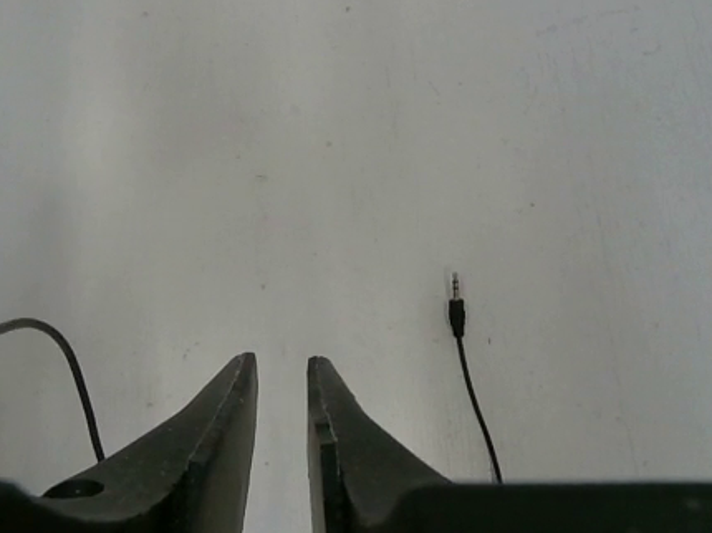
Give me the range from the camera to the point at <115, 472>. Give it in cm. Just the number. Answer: 7.8
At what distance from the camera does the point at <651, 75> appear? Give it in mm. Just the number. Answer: 399
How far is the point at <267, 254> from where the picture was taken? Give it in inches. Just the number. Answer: 14.5
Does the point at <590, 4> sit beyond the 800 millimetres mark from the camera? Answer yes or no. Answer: No.
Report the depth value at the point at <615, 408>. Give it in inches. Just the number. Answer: 13.3
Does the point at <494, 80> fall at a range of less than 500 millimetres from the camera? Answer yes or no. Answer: Yes.
